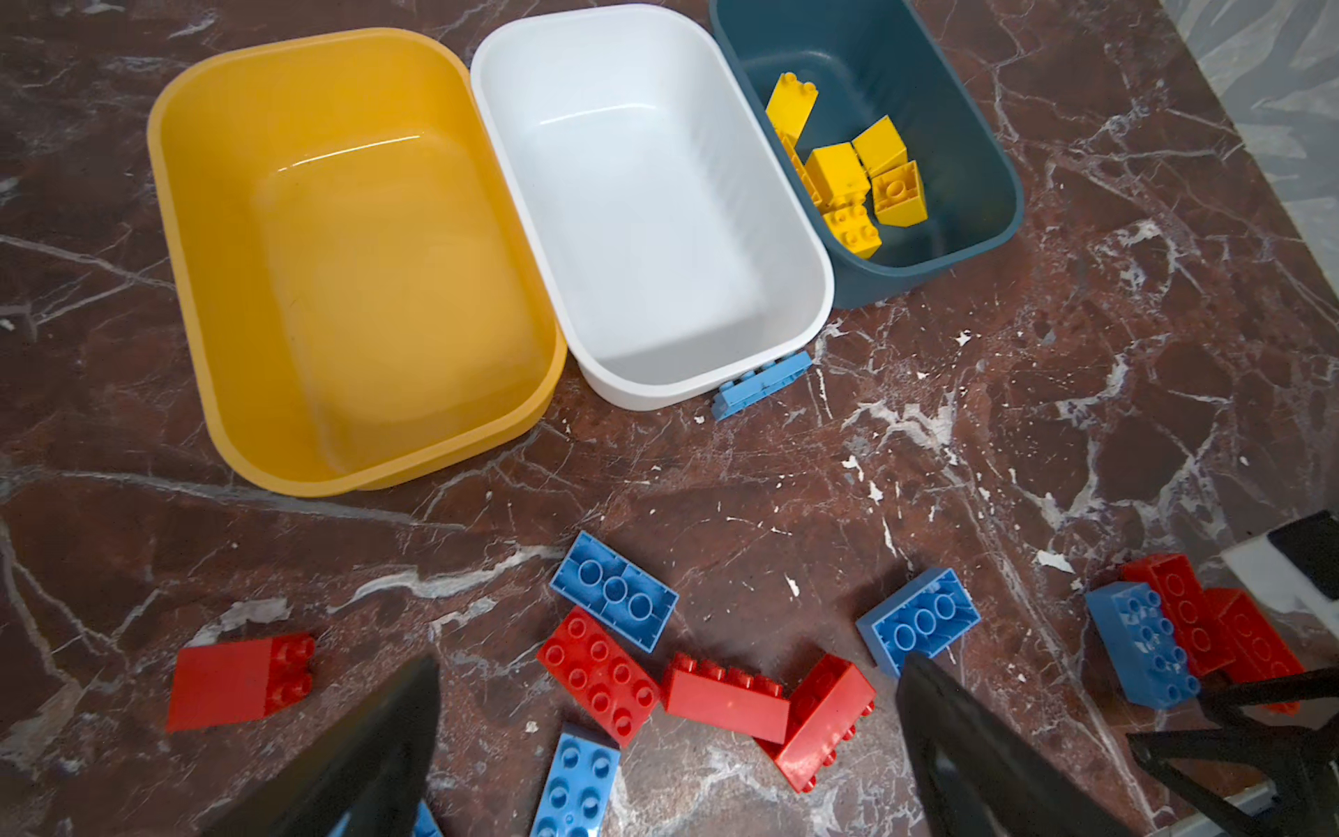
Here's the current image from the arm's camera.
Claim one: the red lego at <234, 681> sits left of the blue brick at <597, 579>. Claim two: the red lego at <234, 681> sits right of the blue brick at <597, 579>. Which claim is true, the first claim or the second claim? the first claim
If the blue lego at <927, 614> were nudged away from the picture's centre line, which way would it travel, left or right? right
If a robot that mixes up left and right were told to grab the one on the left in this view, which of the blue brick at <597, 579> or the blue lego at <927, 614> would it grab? the blue lego
